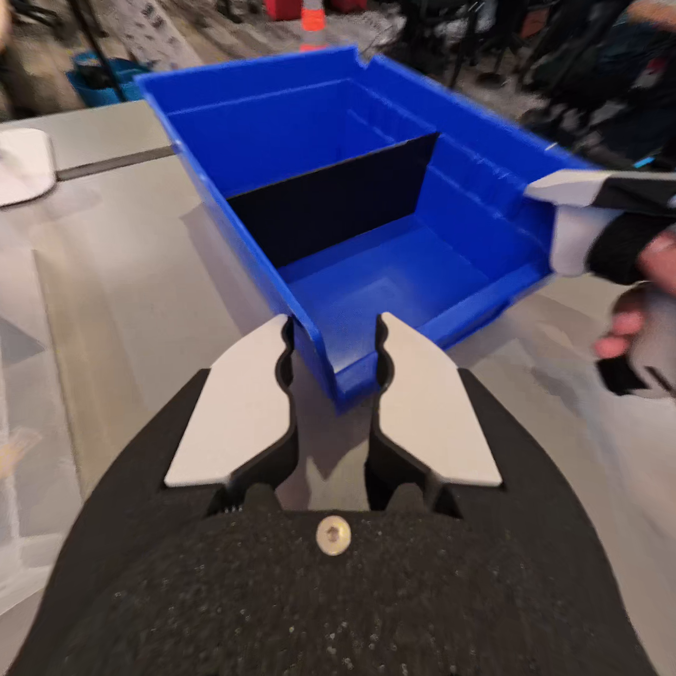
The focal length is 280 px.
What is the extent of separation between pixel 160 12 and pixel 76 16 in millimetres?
584

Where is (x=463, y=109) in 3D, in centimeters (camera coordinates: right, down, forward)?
(9.9, -18.0, 22.4)

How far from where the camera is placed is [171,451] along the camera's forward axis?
6.7cm

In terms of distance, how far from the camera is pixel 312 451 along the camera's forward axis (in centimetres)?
18.1

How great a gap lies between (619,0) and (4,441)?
6.363 ft

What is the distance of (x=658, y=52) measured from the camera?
1113mm

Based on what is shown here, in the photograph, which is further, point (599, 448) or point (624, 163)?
point (624, 163)

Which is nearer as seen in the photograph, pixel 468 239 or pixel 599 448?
pixel 599 448

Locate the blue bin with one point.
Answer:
(365, 292)

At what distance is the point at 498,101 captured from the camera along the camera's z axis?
217.8 centimetres

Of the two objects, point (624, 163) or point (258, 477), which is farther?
point (624, 163)

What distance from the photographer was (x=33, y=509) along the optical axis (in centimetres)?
13.2

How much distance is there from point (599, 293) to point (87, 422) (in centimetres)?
42.5

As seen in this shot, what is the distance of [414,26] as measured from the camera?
7.018ft

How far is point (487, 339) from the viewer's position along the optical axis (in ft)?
0.763

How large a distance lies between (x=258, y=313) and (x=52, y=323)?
0.156 m

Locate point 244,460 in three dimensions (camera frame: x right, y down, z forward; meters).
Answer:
(-0.021, 0.028, 0.065)

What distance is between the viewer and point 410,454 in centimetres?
6.6
